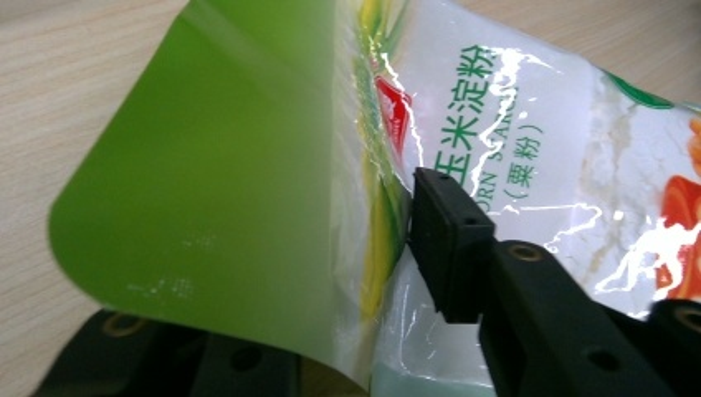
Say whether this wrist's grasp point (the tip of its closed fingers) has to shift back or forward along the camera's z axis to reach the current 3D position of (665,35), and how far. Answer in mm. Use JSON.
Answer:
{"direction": "forward", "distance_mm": 125}

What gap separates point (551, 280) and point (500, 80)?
8.4cm

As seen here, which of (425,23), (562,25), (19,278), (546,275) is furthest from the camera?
(562,25)

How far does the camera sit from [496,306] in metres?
0.07

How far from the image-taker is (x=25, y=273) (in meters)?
0.09

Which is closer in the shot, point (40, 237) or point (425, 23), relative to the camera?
point (40, 237)

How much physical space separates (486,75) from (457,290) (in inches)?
3.24

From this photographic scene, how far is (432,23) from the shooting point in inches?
4.51

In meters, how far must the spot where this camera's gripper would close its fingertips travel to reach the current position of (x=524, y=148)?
0.05

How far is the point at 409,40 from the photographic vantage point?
115mm

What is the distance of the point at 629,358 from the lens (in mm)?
46

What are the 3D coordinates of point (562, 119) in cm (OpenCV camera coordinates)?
(7.0, -2.6, 11.8)

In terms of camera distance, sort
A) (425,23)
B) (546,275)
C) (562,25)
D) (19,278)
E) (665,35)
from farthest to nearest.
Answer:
(665,35) → (562,25) → (425,23) → (19,278) → (546,275)

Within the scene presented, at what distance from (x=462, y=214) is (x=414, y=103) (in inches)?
1.89

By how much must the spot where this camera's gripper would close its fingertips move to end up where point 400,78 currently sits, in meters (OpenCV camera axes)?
(0.006, -0.040, 0.001)

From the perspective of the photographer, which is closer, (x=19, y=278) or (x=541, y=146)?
(x=19, y=278)

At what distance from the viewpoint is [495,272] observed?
6.8cm

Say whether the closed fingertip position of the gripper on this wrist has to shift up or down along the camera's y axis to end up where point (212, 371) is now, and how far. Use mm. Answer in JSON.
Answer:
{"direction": "down", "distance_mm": 22}

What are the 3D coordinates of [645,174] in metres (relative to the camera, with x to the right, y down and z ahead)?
(0.094, -0.008, 0.114)

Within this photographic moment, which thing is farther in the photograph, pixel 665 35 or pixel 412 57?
pixel 665 35

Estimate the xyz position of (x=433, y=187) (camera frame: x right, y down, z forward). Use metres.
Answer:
(0.019, -0.003, 0.083)

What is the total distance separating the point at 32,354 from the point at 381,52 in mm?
125

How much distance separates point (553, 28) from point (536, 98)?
10.9 cm

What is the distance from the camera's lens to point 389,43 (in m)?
0.12

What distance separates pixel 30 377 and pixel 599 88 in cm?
18.4

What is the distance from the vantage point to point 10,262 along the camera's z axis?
9.1cm

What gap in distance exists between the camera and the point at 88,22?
11.5 centimetres
